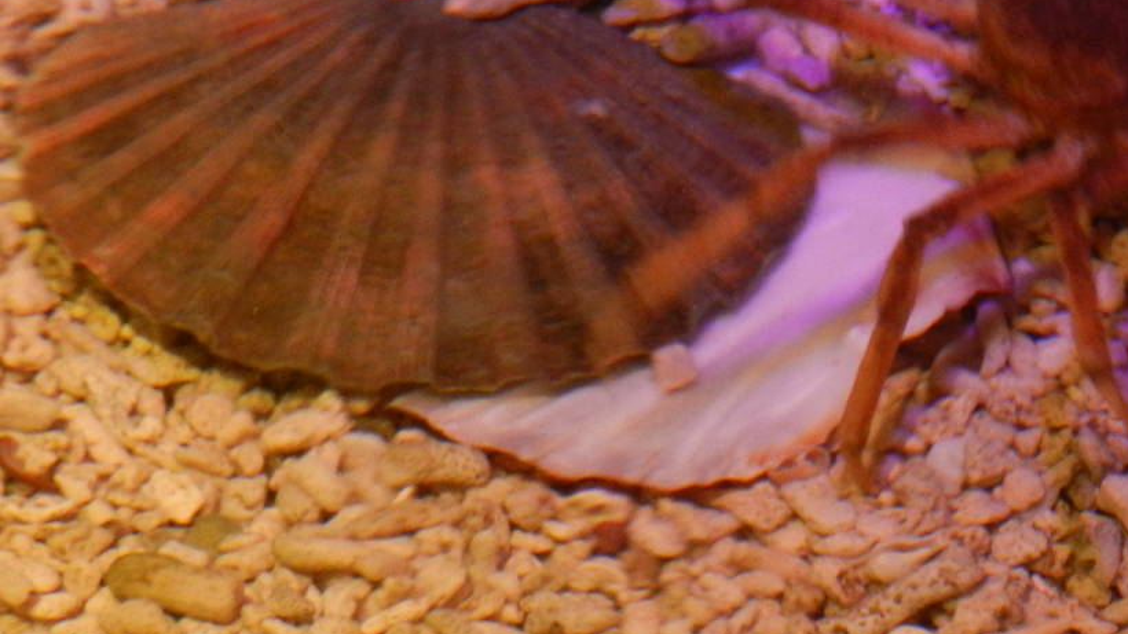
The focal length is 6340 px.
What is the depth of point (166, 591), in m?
1.016
